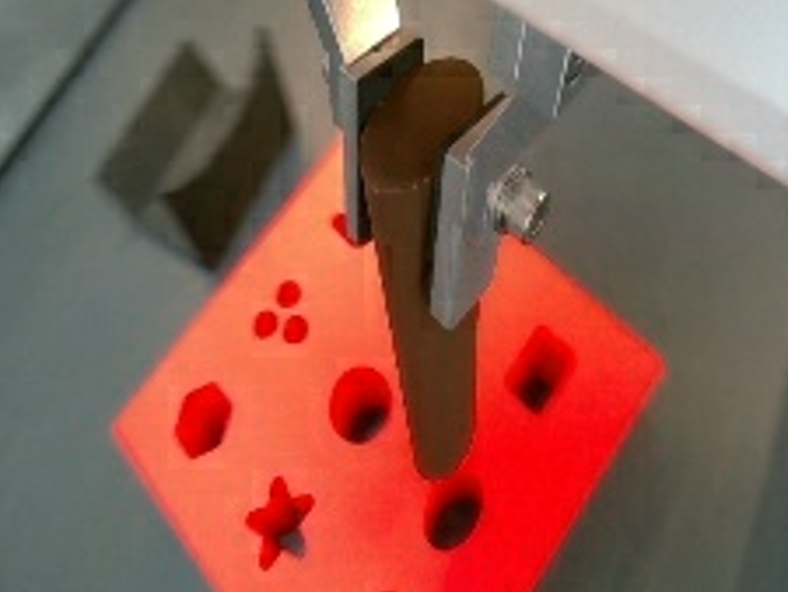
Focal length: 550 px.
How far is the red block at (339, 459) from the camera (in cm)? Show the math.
True span ~ 23.4 cm
Edges: (171, 354), (537, 582)
Apparent span = sqrt((537 - 171)**2 + (582 - 354)**2) = 431 px
Distance from the camera = focal length * true span / apparent span = 550 * 23.4 / 431 = 29.9 cm
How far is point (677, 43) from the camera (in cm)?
6.2
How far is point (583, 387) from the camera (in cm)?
29.5
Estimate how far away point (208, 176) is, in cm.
38.0
